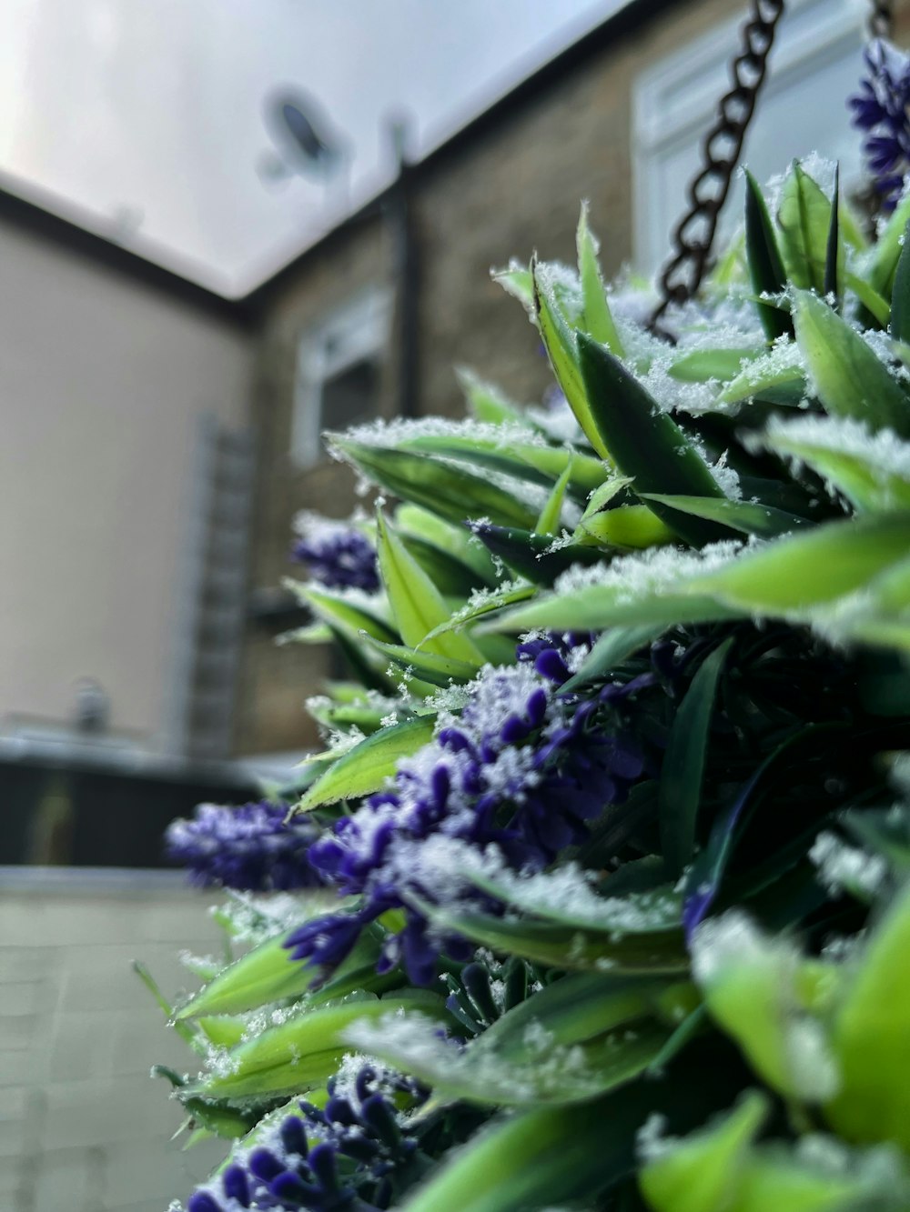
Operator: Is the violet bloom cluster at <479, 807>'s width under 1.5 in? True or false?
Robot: true
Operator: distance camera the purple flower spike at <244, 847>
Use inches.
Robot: 13.5 in
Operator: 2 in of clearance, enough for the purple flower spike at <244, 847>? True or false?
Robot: true
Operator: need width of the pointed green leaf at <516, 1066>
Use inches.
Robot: 0.7 in
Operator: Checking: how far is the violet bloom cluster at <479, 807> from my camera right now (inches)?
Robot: 7.5 in
